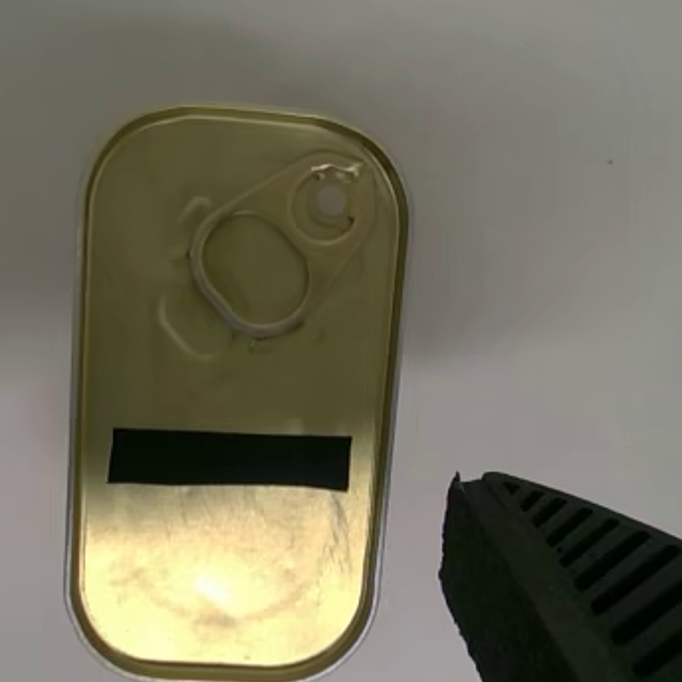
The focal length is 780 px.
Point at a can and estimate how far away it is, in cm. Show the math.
Position in the image: (246, 230)
Edges: (76, 388), (393, 403)
Span in the image = sqrt((393 - 76)**2 + (403 - 388)**2) = 317 px
True span ~ 5.6 cm
Depth = focal length * true span / span in the image = 780 * 5.6 / 317 = 13.8 cm
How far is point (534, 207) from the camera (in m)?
0.179
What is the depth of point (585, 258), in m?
0.182
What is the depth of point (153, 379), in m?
0.137
